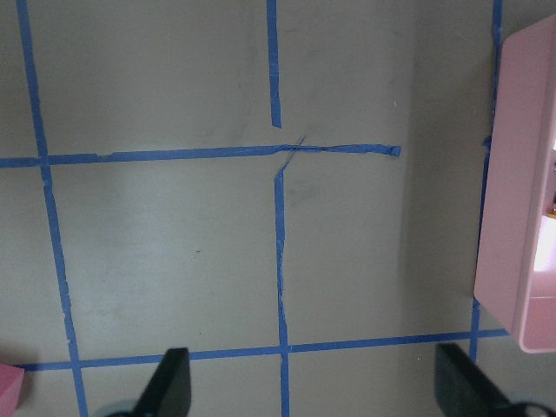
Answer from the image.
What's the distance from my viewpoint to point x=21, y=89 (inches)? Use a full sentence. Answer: Point x=21, y=89 appears at a camera distance of 15.8 in.
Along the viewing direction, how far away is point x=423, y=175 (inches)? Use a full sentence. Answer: Point x=423, y=175 has a depth from the camera of 17.6 in.
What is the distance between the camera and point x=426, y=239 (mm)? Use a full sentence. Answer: Relative to the camera, point x=426, y=239 sits at a depth of 460 mm.
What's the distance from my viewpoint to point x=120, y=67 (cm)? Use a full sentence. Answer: The estimated depth of point x=120, y=67 from the camera is 40.4 cm.
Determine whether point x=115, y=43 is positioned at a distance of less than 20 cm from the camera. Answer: nope
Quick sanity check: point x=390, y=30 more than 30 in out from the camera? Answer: nope
